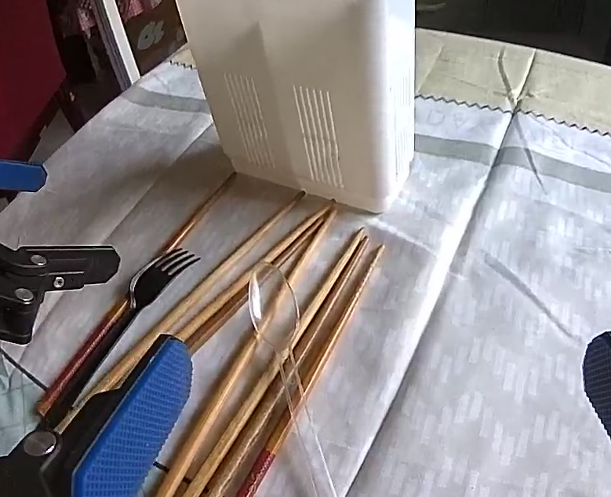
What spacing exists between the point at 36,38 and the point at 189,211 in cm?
106.4

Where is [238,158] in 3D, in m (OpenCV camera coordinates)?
(-0.050, -0.066, 0.353)

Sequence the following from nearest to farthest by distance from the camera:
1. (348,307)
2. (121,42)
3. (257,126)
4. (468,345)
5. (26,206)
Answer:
(468,345) → (348,307) → (257,126) → (26,206) → (121,42)

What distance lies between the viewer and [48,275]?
180mm

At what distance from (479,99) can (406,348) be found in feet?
0.797

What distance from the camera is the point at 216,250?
0.327 metres

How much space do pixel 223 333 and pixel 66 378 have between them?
112mm

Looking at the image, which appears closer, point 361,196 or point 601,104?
point 361,196

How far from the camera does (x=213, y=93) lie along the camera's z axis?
311mm

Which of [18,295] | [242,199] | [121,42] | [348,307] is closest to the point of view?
[18,295]

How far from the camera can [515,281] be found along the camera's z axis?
0.269 meters

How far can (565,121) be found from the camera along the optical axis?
1.154ft

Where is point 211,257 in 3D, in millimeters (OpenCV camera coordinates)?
(-64, 6, 324)

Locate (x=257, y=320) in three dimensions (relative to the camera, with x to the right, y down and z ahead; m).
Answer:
(-0.029, 0.042, 0.282)

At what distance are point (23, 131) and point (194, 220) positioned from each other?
1.013m

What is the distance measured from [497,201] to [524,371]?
12.5cm

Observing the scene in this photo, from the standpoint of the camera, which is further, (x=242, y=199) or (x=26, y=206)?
(x=26, y=206)

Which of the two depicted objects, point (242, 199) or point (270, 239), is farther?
point (242, 199)

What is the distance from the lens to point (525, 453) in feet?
0.680

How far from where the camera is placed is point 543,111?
1.186 ft

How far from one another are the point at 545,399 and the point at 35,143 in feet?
4.286

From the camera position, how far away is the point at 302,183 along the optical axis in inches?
13.25

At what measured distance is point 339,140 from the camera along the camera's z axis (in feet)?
0.922
